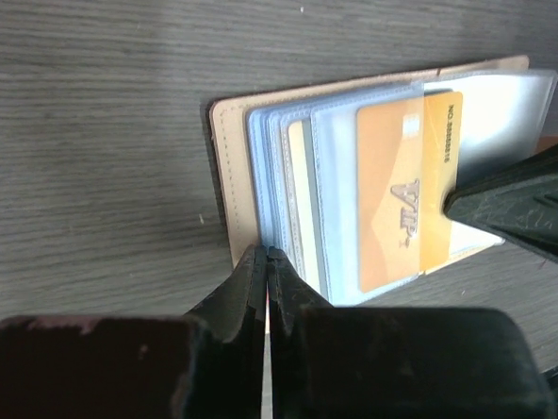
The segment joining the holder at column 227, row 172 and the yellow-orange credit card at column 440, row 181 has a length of ten centimetres.
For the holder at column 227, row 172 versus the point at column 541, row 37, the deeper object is the point at column 541, row 37.
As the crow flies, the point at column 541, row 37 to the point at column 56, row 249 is twenty-four centimetres.
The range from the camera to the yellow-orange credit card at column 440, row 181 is seventeen centimetres.
